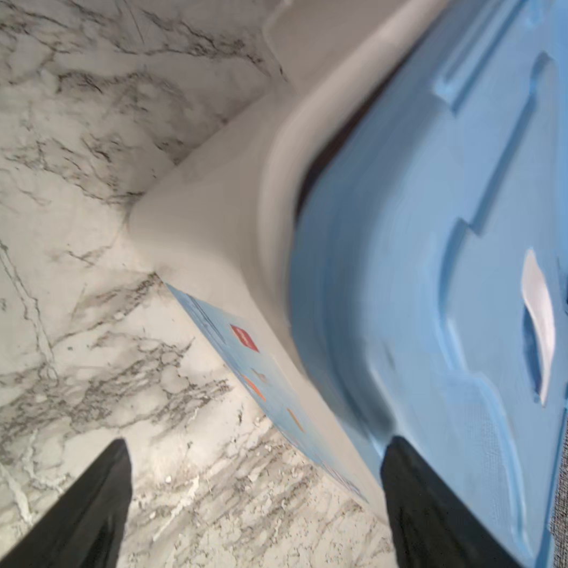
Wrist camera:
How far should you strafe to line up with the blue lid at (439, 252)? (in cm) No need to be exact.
From here, 5 cm right.
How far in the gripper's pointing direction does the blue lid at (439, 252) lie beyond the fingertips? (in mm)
Estimated 31 mm.
